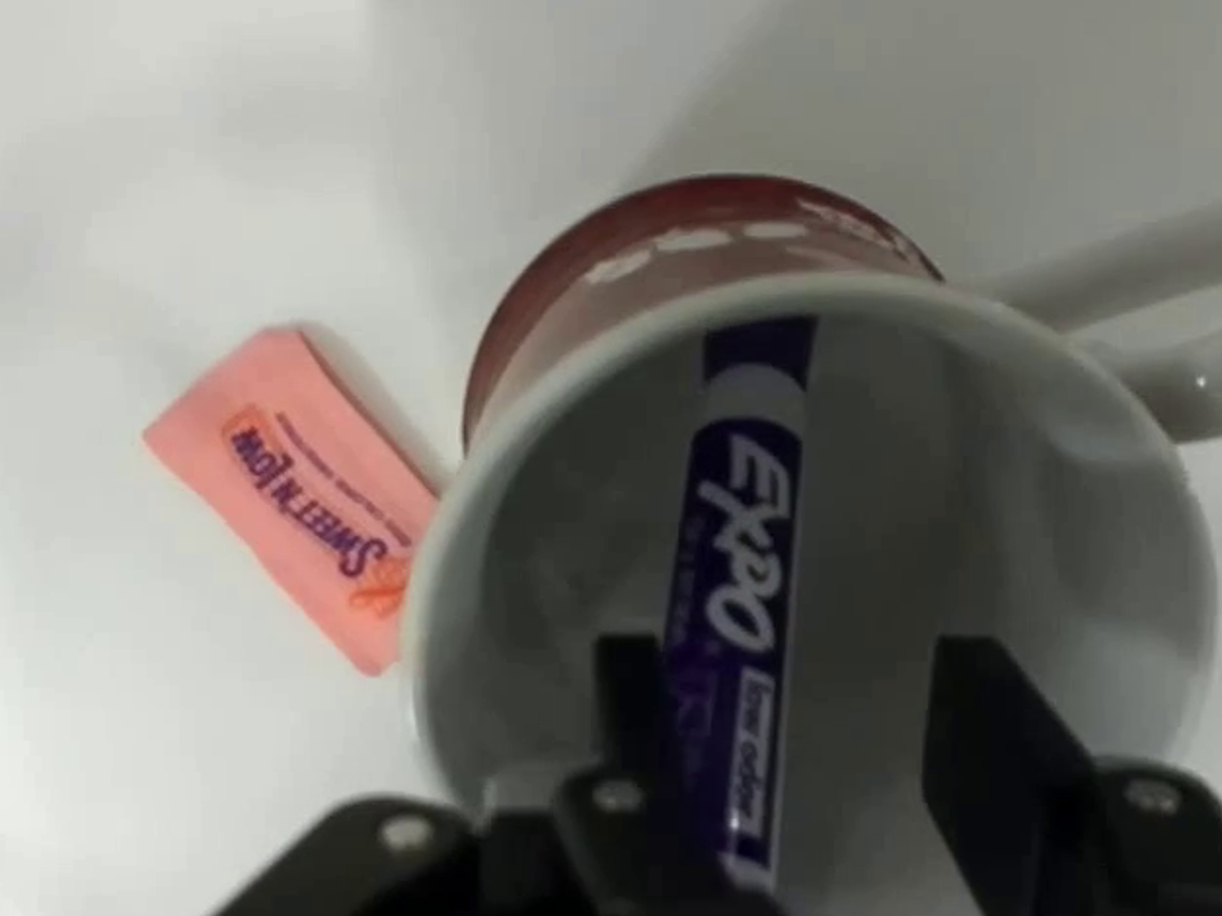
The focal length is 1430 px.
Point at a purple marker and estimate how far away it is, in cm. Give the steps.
Pixel: (725, 630)
Endpoints: (671, 593), (789, 601)
Size in pixels = √((789 − 671)² + (601 − 593)²) = 118 px
Actual size ≈ 1.5 cm
Depth = focal length × actual size ÷ size in pixels = 1430 × 1.5 ÷ 118 = 18.2 cm
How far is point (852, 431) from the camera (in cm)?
24.7
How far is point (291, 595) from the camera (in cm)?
26.5
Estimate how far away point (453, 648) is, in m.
0.18
